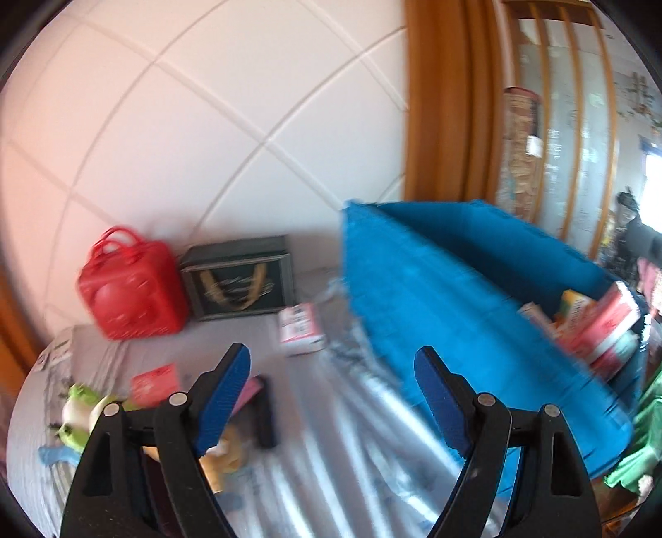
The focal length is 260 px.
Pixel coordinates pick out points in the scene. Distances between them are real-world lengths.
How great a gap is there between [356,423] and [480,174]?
85.5 centimetres

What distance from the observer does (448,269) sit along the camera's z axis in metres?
0.25

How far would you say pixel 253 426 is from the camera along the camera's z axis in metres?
0.37

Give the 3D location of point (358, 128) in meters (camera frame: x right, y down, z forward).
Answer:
(0.082, -0.434, 0.641)

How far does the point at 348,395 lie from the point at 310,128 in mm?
661

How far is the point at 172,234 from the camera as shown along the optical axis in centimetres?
59.4

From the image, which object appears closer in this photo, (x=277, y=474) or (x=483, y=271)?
(x=277, y=474)

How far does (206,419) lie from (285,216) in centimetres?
69.8

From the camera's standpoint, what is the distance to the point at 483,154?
2.259ft

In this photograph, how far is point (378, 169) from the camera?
2.347ft

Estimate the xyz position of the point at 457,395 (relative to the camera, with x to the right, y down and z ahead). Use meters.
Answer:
(0.043, 0.039, 0.071)

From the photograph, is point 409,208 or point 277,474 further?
point 409,208

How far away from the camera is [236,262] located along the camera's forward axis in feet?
1.80

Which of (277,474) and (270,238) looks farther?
(270,238)

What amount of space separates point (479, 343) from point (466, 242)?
492 millimetres

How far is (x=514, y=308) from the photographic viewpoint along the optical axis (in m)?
0.18

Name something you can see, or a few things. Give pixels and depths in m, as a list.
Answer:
- white-and-red carton (301,328): 0.520 m
- red case (130,286): 0.427 m
- crinkled plastic sheet (363,414): 0.398 m
- red packet (154,383): 0.375 m
- dark gift box (240,286): 0.581 m

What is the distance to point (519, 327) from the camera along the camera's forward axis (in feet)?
0.57
